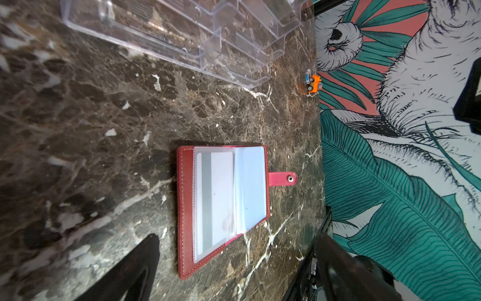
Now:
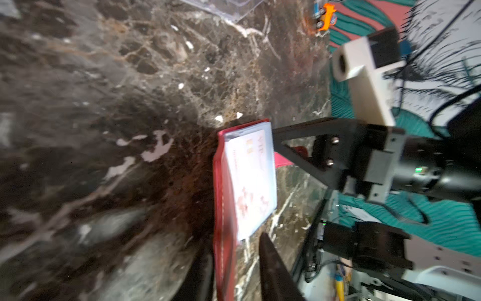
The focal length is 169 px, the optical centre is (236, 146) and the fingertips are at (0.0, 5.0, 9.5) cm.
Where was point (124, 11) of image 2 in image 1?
[196, 86]
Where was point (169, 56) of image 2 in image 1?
[213, 108]
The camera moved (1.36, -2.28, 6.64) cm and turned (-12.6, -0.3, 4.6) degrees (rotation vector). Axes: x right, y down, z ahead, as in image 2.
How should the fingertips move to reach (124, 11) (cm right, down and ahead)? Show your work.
In image 1: (196, 86)
Lens distortion: small
Without the rotation = (196, 86) rotated by (12.6, 0.3, -4.6) degrees = (186, 44)
Disparity in x = 186 - 124 = 62 px
Pixels from centre = 186 - 236 = -50 px
Depth = (focal length * move right - pixels from centre * move ahead) / disparity = (169 * 1.36 - (-50) * 6.64) / 62 = (229.84 - (-332)) / 62 = 561.84 / 62 = 9.1 cm
Right of the camera ~ -6.0 cm
Down from the camera ~ -6.8 cm
Offset = (right, down, depth) - fingertips = (-6.0, -6.8, 9.1) - (0.0, 5.0, 9.5) = (-6.0, -11.8, -0.4) cm
Would the fingertips close on that exact spot? no
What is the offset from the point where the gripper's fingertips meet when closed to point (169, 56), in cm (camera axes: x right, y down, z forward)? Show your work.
In image 1: (213, 108)
Lens distortion: small
Without the rotation = (213, 108) rotated by (12.6, 0.3, -4.6) degrees = (207, 68)
Disparity in x = 207 - 169 = 38 px
Pixels from centre = 207 - 236 = -29 px
Depth = (focal length * move right - pixels from centre * move ahead) / disparity = (169 * 1.36 - (-29) * 6.64) / 38 = (229.84 - (-192.56)) / 38 = 422.4 / 38 = 11.1 cm
Right of the camera ~ -4.4 cm
Down from the camera ~ -5.5 cm
Offset = (right, down, depth) - fingertips = (-4.4, -5.5, 11.1) - (0.0, 5.0, 9.5) = (-4.4, -10.5, 1.6) cm
Would the fingertips close on that exact spot? no
